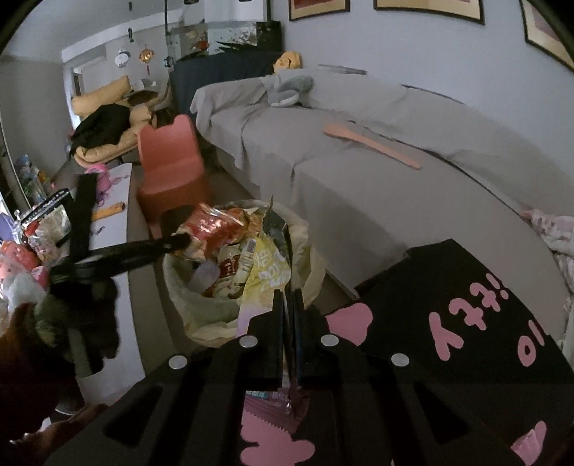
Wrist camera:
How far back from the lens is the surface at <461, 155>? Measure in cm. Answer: 69.4 centimeters
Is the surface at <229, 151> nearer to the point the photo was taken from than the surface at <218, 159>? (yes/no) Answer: yes
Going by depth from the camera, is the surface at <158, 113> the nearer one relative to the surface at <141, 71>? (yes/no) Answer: yes
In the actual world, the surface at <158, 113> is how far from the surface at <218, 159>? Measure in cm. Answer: 209.7 centimeters
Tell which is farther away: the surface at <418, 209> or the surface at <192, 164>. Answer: the surface at <192, 164>
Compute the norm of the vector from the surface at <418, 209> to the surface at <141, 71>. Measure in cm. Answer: 570.1 centimeters
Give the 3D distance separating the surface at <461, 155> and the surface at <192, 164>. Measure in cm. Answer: 123.0 centimeters
